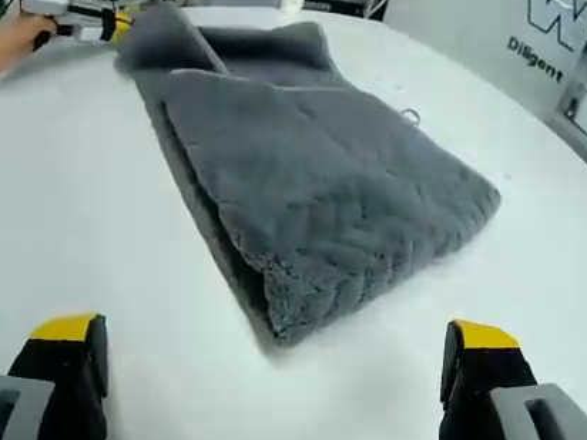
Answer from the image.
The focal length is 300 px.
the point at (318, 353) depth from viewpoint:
0.134 m
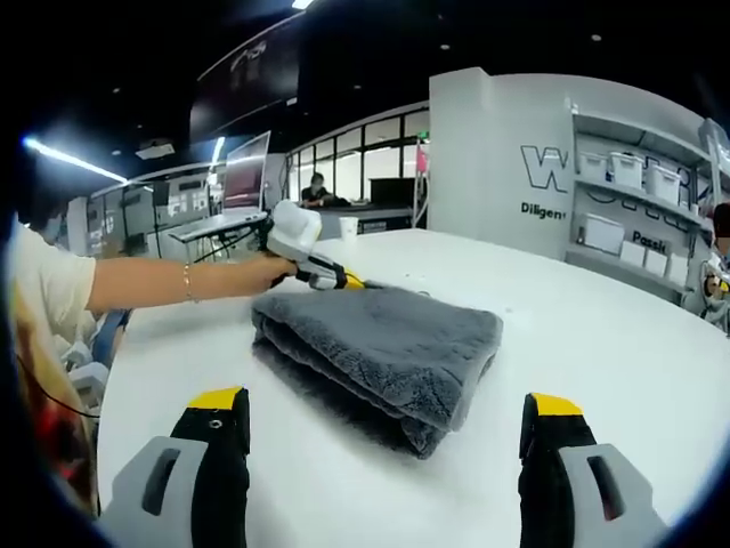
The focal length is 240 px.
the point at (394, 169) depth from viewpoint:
3.842 m
